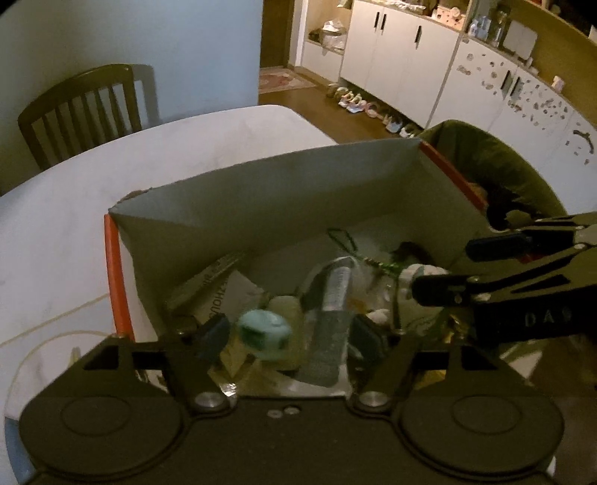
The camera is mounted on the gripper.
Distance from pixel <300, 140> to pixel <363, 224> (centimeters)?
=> 18.2 centimeters
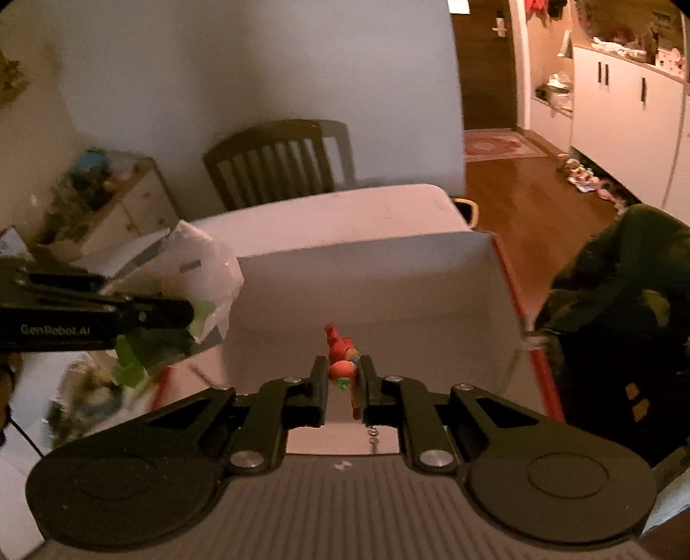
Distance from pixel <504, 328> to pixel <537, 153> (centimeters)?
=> 259.2 centimeters
